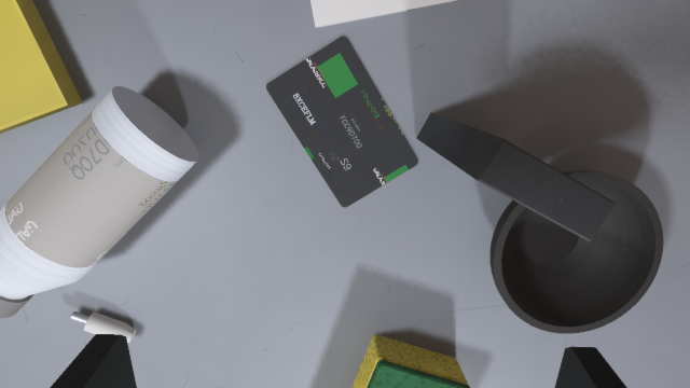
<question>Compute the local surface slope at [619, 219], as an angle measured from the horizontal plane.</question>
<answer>52°</answer>
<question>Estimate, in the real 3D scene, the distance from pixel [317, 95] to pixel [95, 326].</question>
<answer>19.3 cm</answer>
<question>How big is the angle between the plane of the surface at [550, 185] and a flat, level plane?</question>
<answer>0°</answer>
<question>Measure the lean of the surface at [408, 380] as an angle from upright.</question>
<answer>90°</answer>
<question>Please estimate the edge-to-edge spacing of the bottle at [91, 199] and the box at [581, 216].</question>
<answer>12.2 cm</answer>
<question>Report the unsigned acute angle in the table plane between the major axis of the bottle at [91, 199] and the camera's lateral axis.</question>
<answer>44°</answer>
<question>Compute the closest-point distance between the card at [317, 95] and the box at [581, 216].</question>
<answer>0.5 cm</answer>
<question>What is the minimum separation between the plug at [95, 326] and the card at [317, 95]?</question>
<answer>15.1 cm</answer>
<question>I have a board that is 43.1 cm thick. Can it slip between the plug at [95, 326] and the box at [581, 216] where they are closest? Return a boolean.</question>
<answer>false</answer>
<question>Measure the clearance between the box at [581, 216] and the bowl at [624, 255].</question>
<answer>0.7 cm</answer>
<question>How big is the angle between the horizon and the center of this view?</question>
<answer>76°</answer>
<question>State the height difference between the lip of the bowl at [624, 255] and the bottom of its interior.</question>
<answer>3.5 cm</answer>
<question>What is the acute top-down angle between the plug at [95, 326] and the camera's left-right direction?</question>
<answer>24°</answer>
